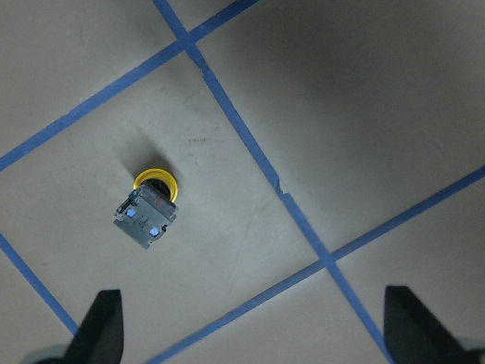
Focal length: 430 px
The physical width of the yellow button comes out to 3.7 centimetres.
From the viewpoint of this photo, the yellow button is 30.3 centimetres away.
